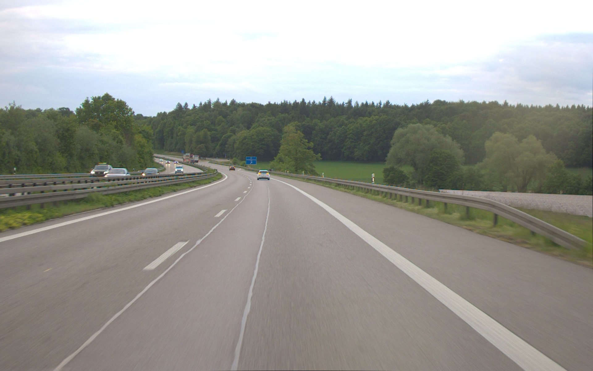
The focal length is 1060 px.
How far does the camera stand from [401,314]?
11103 millimetres

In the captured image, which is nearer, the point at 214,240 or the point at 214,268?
the point at 214,268

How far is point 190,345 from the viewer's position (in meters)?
9.08

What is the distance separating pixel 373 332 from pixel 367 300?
243 cm

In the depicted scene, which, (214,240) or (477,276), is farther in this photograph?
(214,240)

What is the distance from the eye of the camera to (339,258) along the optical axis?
58.9 ft

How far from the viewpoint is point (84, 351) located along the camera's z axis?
347 inches

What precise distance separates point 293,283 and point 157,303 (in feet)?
8.37

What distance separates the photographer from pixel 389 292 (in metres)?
13.0

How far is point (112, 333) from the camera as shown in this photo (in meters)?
9.66

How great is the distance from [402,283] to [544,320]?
3.56 meters

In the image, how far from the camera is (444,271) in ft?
51.3

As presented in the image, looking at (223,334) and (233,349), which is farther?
(223,334)

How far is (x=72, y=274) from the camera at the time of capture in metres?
14.9

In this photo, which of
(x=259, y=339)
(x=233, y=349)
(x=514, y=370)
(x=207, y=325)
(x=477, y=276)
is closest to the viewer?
(x=514, y=370)

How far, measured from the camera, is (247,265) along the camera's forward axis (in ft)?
54.0

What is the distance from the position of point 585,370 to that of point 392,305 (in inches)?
155

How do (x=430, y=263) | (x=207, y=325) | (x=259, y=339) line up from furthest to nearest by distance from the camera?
(x=430, y=263), (x=207, y=325), (x=259, y=339)

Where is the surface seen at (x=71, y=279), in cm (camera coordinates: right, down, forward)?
(-302, 131, 1430)

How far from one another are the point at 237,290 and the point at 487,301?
3156 millimetres

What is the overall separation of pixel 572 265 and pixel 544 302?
16.0 ft

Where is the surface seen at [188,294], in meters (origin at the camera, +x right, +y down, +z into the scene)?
(-1.28, 1.34, 12.73)

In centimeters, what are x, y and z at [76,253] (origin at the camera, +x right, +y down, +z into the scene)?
(-383, 125, 1858)
